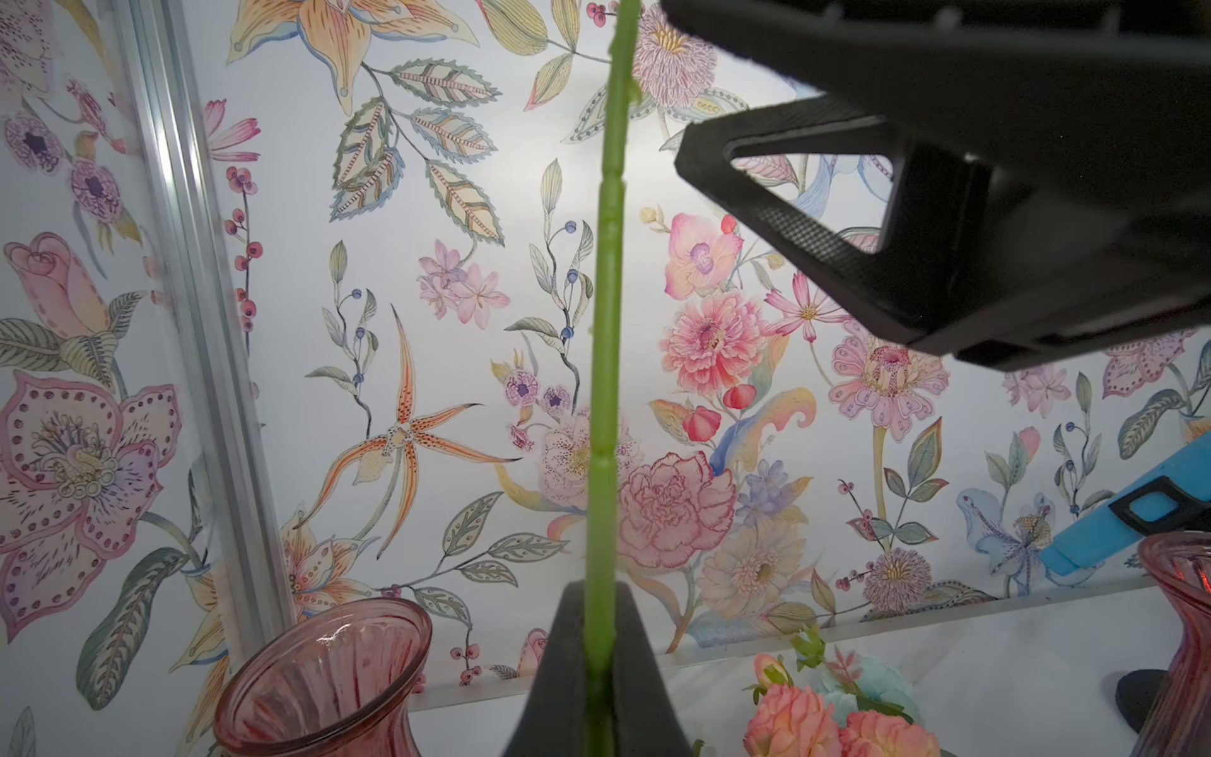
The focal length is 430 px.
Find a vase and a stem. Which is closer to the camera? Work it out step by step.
Vase: pixel (317, 698), depth ≈ 24.3 cm
Stem: pixel (153, 518), depth ≈ 35.7 cm
Compare the depths: 24.3 < 35.7
Answer: vase
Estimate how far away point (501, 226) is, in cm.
44.4
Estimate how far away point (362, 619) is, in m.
0.264
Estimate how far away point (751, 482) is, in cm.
50.2
